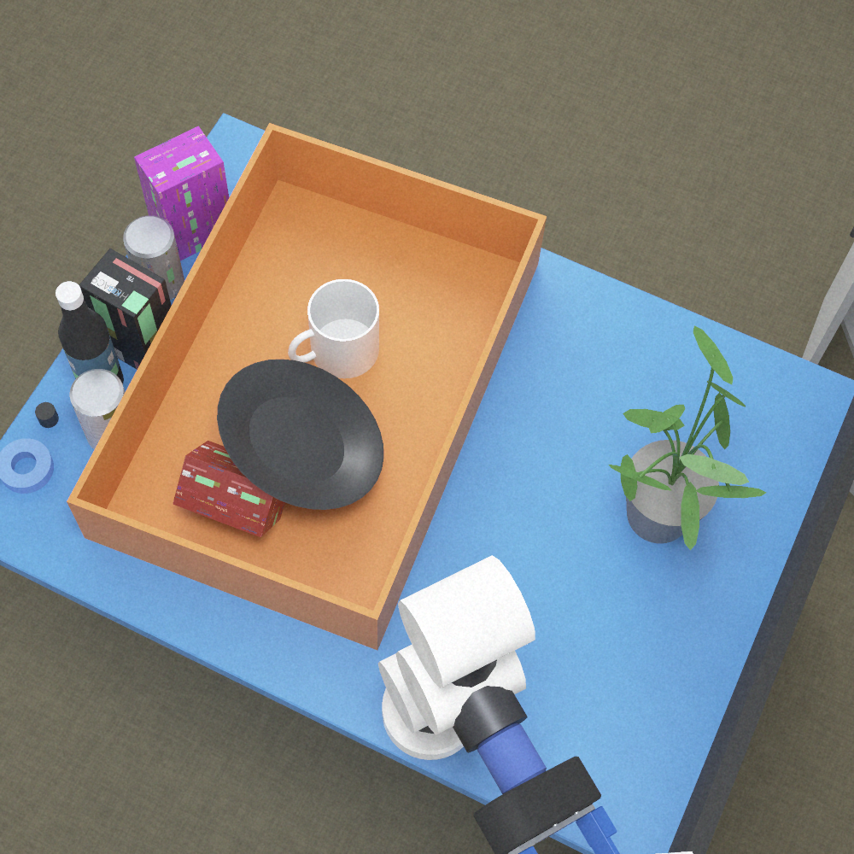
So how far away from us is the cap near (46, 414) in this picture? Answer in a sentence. Looking through the camera, the cap near (46, 414) is about 1.9 m away.
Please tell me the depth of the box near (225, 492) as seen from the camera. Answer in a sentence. Seen from the camera, the box near (225, 492) lies at a depth of 1.8 m.
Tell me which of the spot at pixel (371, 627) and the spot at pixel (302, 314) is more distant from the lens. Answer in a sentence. Comparing how far the spot at pixel (371, 627) and the spot at pixel (302, 314) are from the camera, the farther is the spot at pixel (302, 314).
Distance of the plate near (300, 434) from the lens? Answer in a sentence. The z-distance from the camera to the plate near (300, 434) is 1.9 m.
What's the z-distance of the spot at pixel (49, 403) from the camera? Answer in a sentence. Looking through the camera, the spot at pixel (49, 403) is about 1.9 m away.
